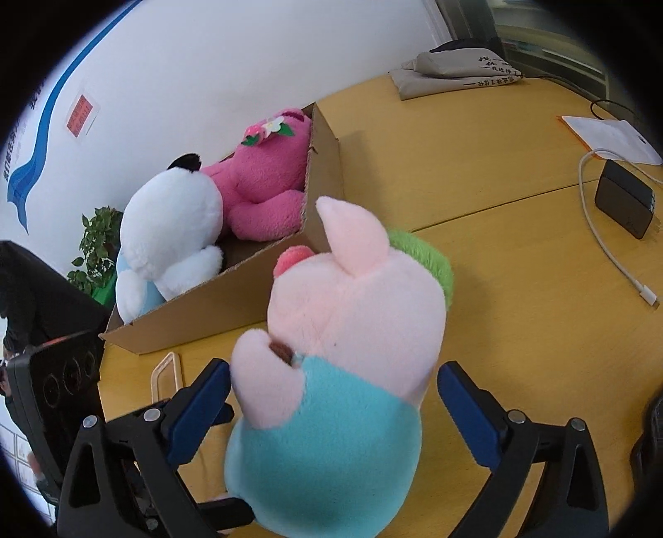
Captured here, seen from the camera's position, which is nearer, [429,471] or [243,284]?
[429,471]

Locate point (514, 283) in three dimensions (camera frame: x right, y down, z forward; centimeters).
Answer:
(13.6, -0.2, 15.7)

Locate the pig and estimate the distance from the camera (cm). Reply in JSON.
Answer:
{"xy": [344, 373], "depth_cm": 9.2}

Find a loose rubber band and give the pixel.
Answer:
(166, 373)

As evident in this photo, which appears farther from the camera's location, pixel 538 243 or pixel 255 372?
pixel 538 243

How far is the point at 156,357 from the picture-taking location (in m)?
0.333

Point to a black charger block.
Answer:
[626, 203]

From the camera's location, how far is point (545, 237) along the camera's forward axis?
158 millimetres

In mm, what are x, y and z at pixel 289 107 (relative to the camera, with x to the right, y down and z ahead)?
(-170, -675, 782)

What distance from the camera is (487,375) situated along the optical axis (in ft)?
0.448

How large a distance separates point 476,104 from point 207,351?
0.568 meters

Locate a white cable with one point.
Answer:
(647, 295)

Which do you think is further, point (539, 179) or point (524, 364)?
point (539, 179)

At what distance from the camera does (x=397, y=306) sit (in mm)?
98

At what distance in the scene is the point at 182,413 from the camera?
65mm

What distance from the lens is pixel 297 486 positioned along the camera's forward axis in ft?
0.244

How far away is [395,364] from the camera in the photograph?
9.3 centimetres

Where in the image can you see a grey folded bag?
(452, 75)

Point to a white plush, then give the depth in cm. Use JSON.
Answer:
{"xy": [174, 232], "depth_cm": 23.1}

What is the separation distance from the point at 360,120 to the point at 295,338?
0.513 m

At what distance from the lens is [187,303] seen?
0.719ft

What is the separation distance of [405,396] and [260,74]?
101.2cm

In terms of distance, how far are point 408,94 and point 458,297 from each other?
0.485 meters
